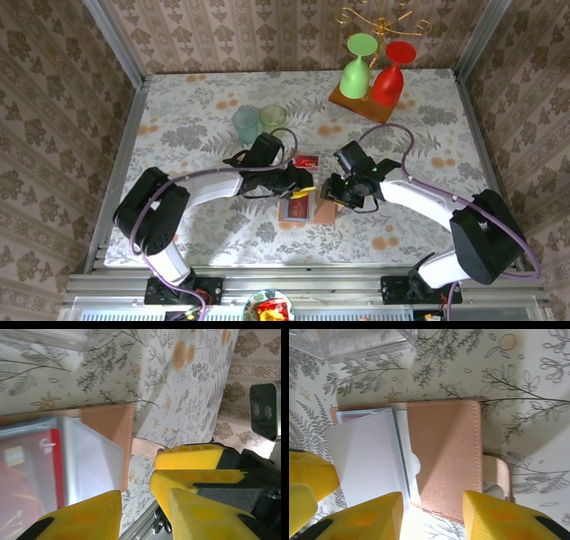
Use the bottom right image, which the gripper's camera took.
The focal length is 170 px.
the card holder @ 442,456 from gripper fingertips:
0.043 meters
